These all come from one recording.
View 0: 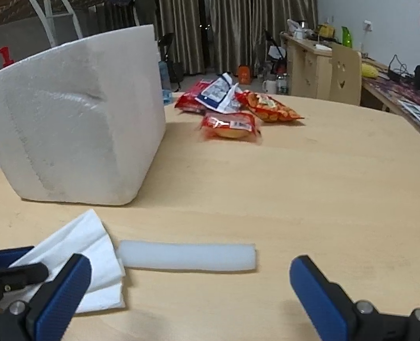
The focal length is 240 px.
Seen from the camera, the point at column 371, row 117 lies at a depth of 401 millimetres.
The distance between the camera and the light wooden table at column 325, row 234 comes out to 188 millimetres.
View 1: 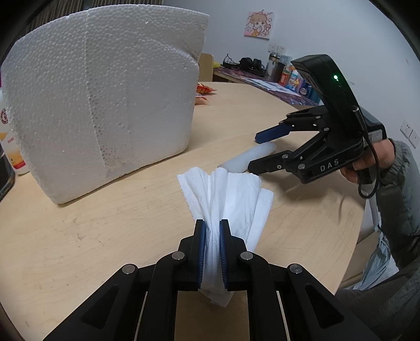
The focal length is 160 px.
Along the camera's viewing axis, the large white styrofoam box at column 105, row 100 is 88 millimetres out.
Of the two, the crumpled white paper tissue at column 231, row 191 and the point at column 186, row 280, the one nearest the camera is the point at column 186, row 280.
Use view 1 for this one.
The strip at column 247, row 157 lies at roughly 194 millimetres from the camera.
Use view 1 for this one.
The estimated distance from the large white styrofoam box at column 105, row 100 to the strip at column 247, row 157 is 164 millimetres.
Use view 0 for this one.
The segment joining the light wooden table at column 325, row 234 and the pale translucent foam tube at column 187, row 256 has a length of 121 millimetres.
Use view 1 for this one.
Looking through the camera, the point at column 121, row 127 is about 114 millimetres away.
